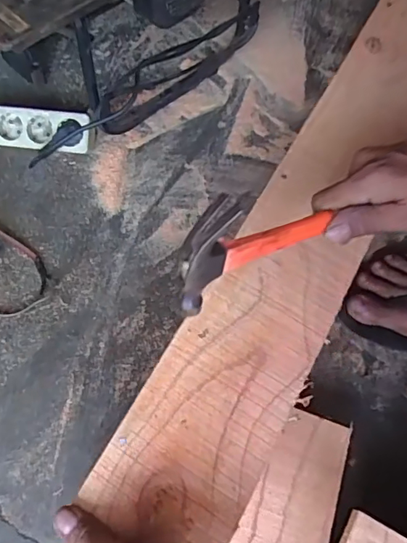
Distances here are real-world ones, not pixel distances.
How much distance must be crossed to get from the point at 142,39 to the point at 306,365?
2.057 feet

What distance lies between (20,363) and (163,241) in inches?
9.28

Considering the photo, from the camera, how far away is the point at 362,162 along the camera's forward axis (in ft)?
1.323

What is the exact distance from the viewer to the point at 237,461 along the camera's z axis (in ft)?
1.347

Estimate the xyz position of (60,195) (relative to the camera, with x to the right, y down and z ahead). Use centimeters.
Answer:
(-20.0, -10.7, 65.3)

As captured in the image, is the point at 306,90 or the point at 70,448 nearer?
the point at 70,448

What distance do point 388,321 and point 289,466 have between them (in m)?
0.208

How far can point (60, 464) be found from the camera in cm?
51.0

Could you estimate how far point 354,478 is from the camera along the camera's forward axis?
1.743ft

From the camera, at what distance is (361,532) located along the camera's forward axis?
0.443 m

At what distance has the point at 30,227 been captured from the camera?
628 mm

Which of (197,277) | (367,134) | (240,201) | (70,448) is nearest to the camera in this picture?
(197,277)

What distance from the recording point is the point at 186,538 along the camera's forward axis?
381 mm

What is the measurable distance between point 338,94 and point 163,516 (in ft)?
1.613

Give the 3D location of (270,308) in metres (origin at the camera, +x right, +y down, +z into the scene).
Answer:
(0.062, 0.034, 0.469)

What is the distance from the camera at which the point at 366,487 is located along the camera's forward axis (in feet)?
1.734

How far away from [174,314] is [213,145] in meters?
0.272

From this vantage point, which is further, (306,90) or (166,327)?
(306,90)

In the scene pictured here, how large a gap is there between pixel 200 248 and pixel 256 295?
150 mm

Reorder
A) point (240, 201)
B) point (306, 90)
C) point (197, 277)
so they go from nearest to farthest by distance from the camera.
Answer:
point (197, 277) < point (240, 201) < point (306, 90)

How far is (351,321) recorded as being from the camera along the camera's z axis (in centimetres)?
60.1

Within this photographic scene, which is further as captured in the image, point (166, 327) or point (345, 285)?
point (166, 327)

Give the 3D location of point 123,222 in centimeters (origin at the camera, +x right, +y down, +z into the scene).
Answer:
(-11.0, -6.7, 64.5)
